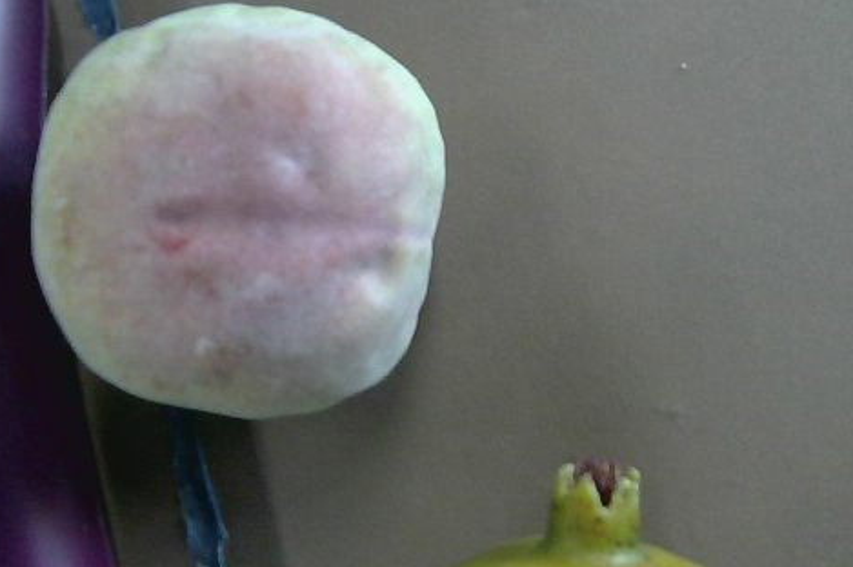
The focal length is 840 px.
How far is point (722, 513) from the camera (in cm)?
19.2
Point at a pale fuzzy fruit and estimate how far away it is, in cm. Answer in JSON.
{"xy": [235, 211], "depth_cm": 13.2}
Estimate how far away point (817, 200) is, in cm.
20.2
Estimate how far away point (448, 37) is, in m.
0.206
